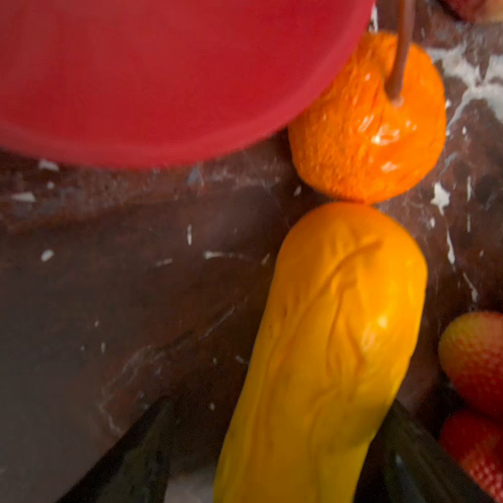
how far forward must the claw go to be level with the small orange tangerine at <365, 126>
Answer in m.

Projected onto the approach axis, the distance from the fingertips to the small orange tangerine at <365, 126> comes to 0.019m.

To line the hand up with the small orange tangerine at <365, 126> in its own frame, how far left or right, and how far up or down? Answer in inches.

The in-plane displacement from the gripper axis to the small orange tangerine at <365, 126> amounts to 1.0in right and 3.2in up.

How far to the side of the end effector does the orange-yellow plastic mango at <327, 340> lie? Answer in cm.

Seen from the wrist camera, the orange-yellow plastic mango at <327, 340> is offset from the fingertips by 1.4cm right.

